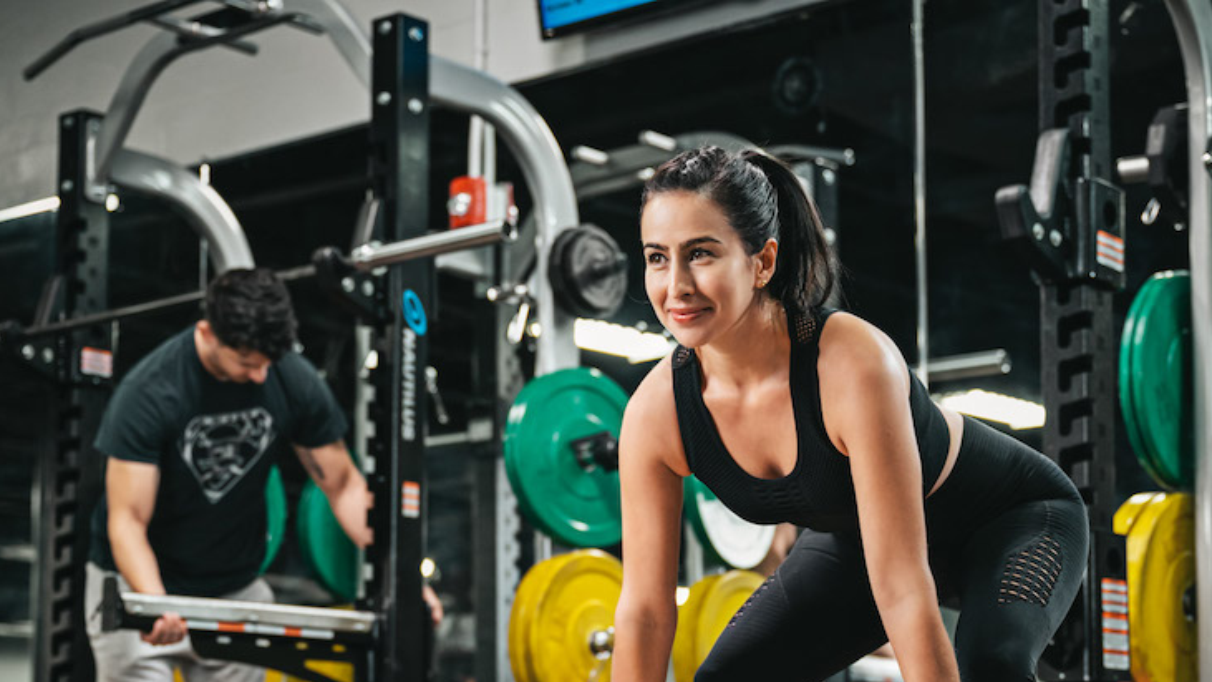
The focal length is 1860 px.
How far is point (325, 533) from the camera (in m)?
4.898
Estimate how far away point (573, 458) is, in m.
4.148
